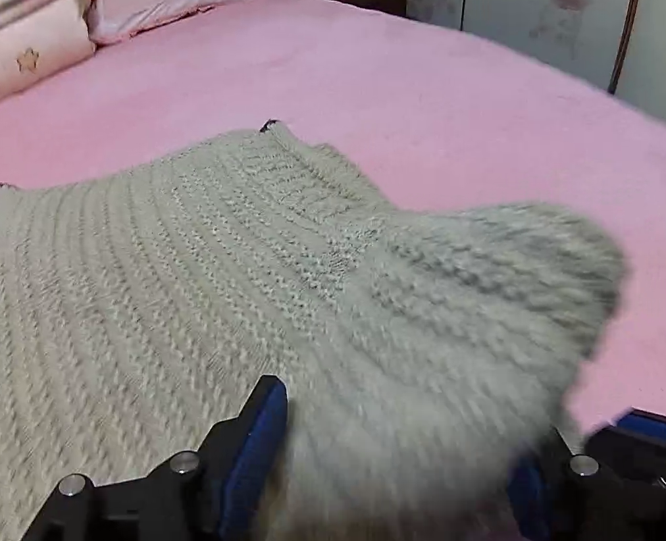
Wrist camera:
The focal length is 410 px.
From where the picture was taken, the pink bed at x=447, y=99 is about 41.5 cm away.
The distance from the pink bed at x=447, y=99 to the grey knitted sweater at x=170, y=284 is 37.2 cm.
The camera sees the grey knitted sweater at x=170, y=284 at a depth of 17.5 cm.
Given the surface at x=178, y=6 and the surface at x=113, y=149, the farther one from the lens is the surface at x=178, y=6.
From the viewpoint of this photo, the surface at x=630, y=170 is 30.2 cm away.
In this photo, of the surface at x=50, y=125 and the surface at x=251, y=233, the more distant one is the surface at x=50, y=125.
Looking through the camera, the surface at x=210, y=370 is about 14.1 cm away.
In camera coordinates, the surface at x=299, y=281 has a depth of 16.9 cm.
